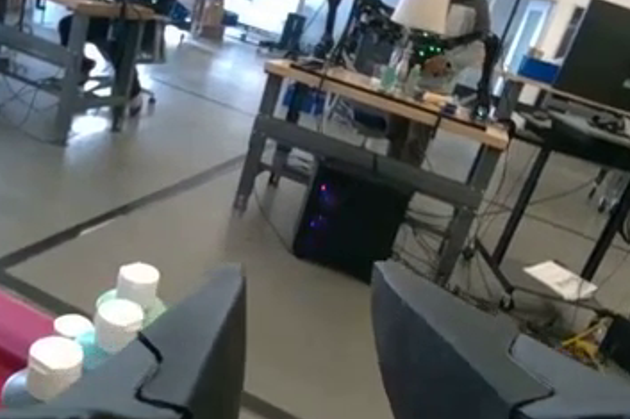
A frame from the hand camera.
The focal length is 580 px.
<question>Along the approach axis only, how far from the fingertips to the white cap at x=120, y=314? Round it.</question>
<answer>0.20 m</answer>
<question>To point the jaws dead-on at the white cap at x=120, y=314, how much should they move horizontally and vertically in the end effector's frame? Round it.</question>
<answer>0.10 m to the left and 0.13 m down</answer>
